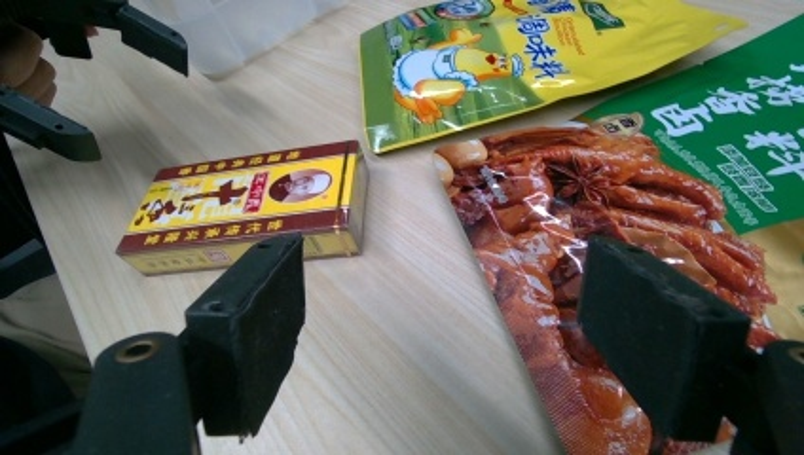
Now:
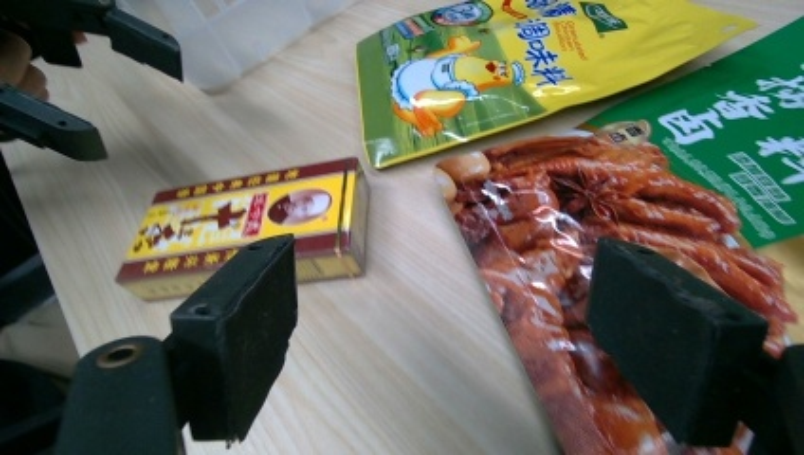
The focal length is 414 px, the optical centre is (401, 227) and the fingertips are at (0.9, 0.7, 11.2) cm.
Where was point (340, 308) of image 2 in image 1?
[336, 284]
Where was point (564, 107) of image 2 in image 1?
[560, 98]
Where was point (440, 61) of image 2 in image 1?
[442, 52]
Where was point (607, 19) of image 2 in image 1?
[605, 17]
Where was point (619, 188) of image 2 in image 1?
[611, 176]
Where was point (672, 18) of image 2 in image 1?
[667, 17]
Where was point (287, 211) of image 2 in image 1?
[287, 189]
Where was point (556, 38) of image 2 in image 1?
[555, 34]
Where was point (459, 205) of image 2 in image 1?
[456, 189]
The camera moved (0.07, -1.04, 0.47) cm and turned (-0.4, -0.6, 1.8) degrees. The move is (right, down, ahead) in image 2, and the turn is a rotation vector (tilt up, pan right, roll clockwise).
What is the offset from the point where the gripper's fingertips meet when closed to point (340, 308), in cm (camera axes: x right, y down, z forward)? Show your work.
Same point in image 1: (336, 284)
Lens distortion: small
Without the rotation = (336, 284) rotated by (0.4, 0.6, -1.8) degrees = (342, 283)
Parallax in y = 283 - 308 = -25 px
Pixels from centre = 283 - 227 = 56 px
Depth = (focal length * move down - pixels from centre * move ahead) / parallax = (414 * (-1.04) - 56 * 0.47) / (-25) = (-430.56 - 26.32) / (-25) = -456.88 / (-25) = 18.3 cm
Right of the camera = (x - centre x) * depth / focal length = (340 - 401) * 18.3 / 414 = -2.7 cm
Down from the camera = (y - centre y) * depth / focal length = (308 - 227) * 18.3 / 414 = 3.6 cm
Offset = (right, down, depth) - fingertips = (-2.7, 3.6, 18.3) - (0.9, 0.7, 11.2) = (-3.6, 2.9, 7.1) cm
Between the fingers? no
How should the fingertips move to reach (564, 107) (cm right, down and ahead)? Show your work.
Same point in image 1: (560, 98)
Lens distortion: small
Without the rotation = (560, 98) rotated by (0.4, 0.6, -1.8) degrees = (561, 89)
Parallax in y = 89 - 107 = -18 px
Pixels from centre = 89 - 227 = -138 px
Depth = (focal length * move down - pixels from centre * move ahead) / parallax = (414 * (-1.04) - (-138) * 0.47) / (-18) = (-430.56 - (-64.86)) / (-18) = -365.7 / (-18) = 20.3 cm
Right of the camera = (x - centre x) * depth / focal length = (564 - 401) * 20.3 / 414 = 8.0 cm
Down from the camera = (y - centre y) * depth / focal length = (107 - 227) * 20.3 / 414 = -5.9 cm
Offset = (right, down, depth) - fingertips = (8.0, -5.9, 20.3) - (0.9, 0.7, 11.2) = (7.1, -6.6, 9.1) cm
Between the fingers? no
